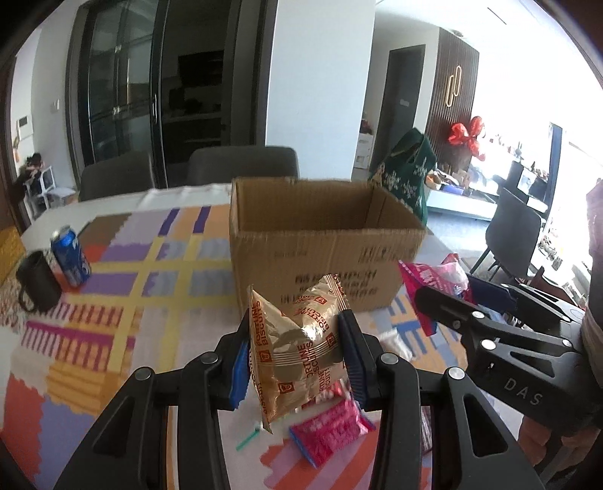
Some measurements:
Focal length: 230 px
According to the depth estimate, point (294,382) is 9.5 centimetres from the camera.
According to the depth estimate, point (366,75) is 107.8 centimetres from the camera.
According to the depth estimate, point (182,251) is 41.3 centimetres from the camera.
